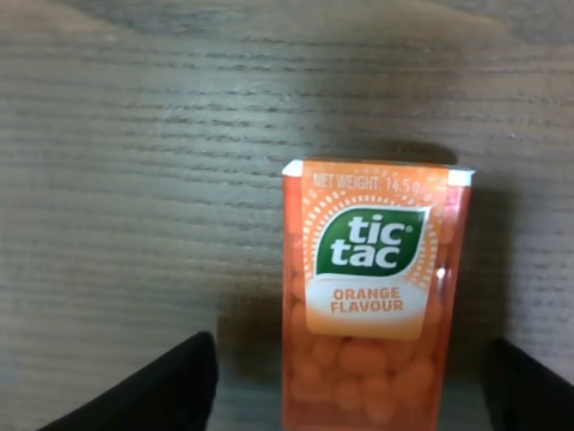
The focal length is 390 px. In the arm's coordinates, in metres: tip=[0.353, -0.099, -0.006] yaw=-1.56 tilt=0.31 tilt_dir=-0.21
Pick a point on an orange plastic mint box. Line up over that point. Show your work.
Orange plastic mint box: at (374, 298)
Where the gripper would land: (342, 360)
Offset right in the picture: about 0.007 m
Offset up in the picture: about 0.021 m
Picture right, in the arm's axes = (cos(yaw), sin(yaw)) = (cos(-1.56), sin(-1.56)) = (0.011, -1.000)
Picture up, in the arm's axes = (-sin(yaw), cos(yaw)) = (1.000, 0.011)
Move = offset right * picture right + offset up * picture up = 0.007 * (0.011, -1.000) + 0.021 * (1.000, 0.011) = (0.021, -0.007) m
New position = tip + move = (0.353, -0.099) + (0.021, -0.007) = (0.374, -0.106) m
Length of the move = sqrt(0.021^2 + (-0.007)^2) = 0.022 m
Lined up to begin with (within 0.02 m)? 0.022 >= 0.02, so no
